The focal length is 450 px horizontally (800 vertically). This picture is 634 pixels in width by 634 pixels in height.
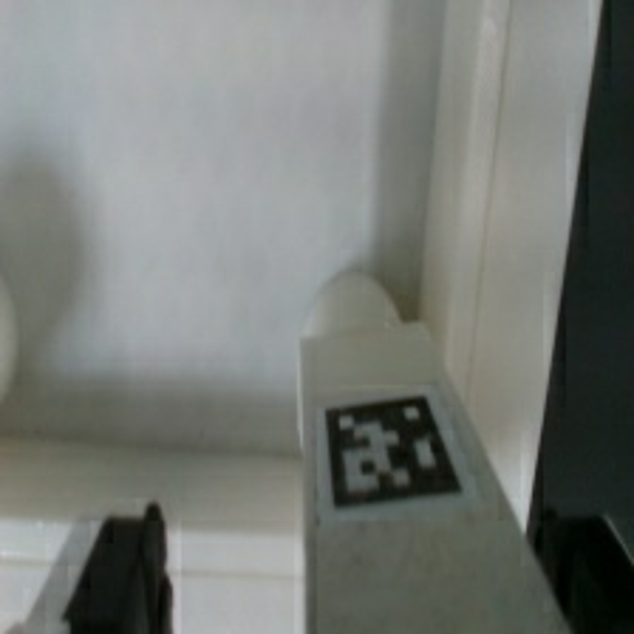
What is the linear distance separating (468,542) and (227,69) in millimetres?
94

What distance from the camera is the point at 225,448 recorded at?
141 millimetres

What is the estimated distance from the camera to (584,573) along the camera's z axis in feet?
0.23

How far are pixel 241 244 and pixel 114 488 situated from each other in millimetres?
52

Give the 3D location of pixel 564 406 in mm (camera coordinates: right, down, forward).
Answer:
(80, 18, 148)

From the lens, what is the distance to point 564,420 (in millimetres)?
149

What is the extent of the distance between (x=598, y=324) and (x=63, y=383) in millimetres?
167

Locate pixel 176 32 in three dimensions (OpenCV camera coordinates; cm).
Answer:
(-3.9, -4.2, 12.0)

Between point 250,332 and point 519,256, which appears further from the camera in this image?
point 250,332

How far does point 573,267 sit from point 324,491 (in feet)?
0.35

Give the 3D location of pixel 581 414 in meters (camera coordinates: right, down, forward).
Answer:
(0.087, 0.019, 0.150)

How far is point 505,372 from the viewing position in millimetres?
116

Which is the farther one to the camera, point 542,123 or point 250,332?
point 250,332

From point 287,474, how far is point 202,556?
0.094 ft

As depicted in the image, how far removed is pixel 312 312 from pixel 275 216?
1.9cm

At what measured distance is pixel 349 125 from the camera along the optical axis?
0.419 feet

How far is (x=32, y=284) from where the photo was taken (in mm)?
129

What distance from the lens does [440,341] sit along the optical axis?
117 mm

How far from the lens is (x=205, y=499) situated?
0.408 ft

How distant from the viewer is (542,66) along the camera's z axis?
103mm
